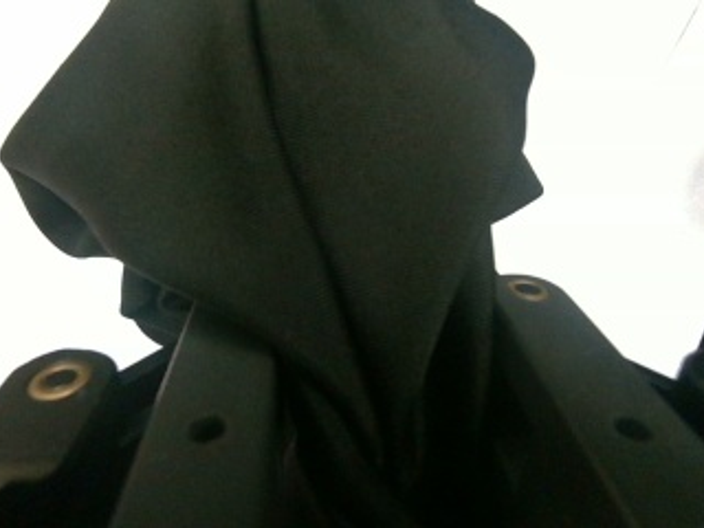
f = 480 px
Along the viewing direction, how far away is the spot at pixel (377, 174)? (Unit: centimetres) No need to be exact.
8

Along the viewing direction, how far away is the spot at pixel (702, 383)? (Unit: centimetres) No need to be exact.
6

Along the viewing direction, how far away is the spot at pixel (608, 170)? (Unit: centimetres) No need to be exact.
34

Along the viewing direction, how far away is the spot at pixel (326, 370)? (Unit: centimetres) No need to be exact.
7

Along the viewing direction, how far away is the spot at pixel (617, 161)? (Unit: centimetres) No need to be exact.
34

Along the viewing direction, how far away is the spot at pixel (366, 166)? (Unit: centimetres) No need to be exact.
8

